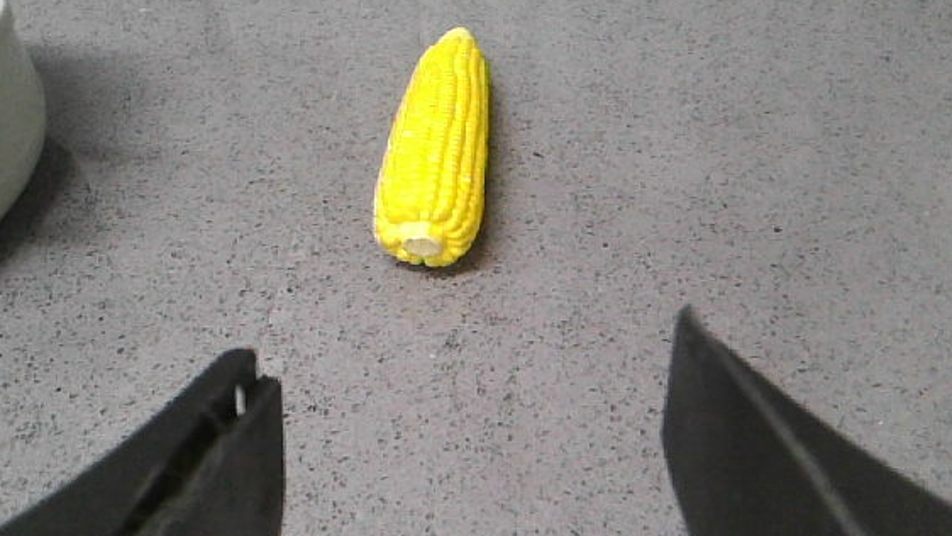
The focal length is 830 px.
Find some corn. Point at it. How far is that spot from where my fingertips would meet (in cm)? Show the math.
Where the fingertips would meet: at (473, 404), depth ≈ 11.7 cm
Corn: at (429, 194), depth ≈ 37.3 cm
Ahead = object depth − fingertip depth = 37.3 − 11.7 = 25.6 cm
Right of the fingertips ≈ -1.3 cm
Down from the fingertips ≈ -2.3 cm
Total distance = √(ahead² + right² + down²) = √(25.6² + (-1.3)² + (-2.3)²) = 25.7 cm
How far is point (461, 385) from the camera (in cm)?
34.8
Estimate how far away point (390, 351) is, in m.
0.362
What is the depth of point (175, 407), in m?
0.094
